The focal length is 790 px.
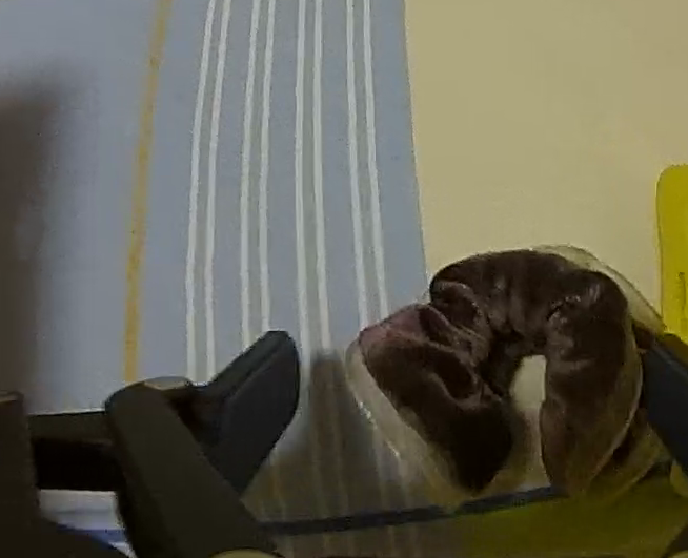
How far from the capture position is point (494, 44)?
21.2 centimetres

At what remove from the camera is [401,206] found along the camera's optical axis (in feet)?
0.652

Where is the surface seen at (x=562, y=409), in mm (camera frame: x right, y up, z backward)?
(41, -26, -146)

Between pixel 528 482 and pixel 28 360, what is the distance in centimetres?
12.9

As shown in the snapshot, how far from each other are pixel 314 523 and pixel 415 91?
0.381 ft

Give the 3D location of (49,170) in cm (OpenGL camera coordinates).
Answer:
(-8.6, 2.8, -21.5)

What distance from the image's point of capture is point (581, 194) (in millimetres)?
193

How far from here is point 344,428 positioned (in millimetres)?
181

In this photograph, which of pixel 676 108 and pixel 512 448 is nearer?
pixel 512 448

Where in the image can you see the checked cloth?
(603, 15)

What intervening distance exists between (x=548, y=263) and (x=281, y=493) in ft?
0.265

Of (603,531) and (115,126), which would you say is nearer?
(603,531)

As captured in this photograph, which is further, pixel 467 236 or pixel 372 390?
pixel 467 236

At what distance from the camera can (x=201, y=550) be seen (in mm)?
70

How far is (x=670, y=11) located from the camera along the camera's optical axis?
21.0 centimetres

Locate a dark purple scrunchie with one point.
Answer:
[506,359]

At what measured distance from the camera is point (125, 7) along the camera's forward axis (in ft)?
0.766

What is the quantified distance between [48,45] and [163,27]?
4.0 cm

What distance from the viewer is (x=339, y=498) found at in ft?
0.579
